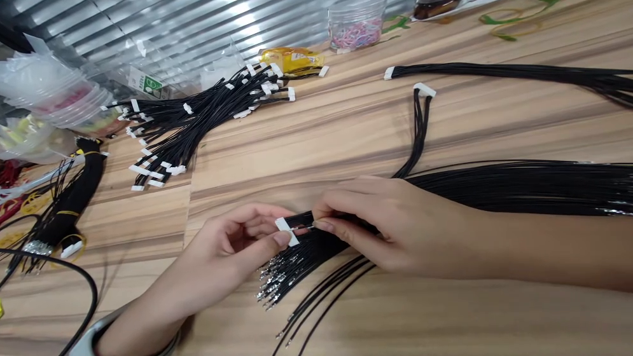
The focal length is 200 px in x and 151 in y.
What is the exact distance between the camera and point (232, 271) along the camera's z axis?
0.13 meters

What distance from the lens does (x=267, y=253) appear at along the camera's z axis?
14.4 centimetres

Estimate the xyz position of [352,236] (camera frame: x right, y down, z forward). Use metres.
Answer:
(0.021, 0.051, 0.149)

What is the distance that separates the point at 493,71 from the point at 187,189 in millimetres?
407

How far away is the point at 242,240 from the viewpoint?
7.14 inches

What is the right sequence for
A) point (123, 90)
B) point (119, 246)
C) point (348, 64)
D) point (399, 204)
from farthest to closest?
point (123, 90), point (348, 64), point (119, 246), point (399, 204)

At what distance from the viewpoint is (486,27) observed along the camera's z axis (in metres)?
0.30

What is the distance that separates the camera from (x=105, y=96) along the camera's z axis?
0.945ft

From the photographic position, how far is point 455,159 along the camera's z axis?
0.21 m

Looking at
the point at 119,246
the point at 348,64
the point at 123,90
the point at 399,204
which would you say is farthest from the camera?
the point at 123,90

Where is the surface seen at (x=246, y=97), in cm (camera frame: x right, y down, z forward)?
(-10.6, -16.4, 27.6)

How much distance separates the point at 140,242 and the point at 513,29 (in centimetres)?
58.0

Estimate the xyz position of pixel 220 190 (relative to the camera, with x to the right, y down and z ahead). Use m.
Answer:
(-0.118, 0.021, 0.229)

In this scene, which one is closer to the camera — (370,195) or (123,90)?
(370,195)

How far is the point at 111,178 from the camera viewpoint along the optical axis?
268mm

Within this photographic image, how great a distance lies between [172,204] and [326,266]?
0.20m

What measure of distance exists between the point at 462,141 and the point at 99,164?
53.1 centimetres

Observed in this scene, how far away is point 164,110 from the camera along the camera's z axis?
305 mm

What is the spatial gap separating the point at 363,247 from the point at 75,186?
454 millimetres

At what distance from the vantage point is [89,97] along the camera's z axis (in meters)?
0.26

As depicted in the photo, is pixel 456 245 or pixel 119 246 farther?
pixel 119 246

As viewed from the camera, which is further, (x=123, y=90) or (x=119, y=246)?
(x=123, y=90)

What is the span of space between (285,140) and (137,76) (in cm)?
34.3
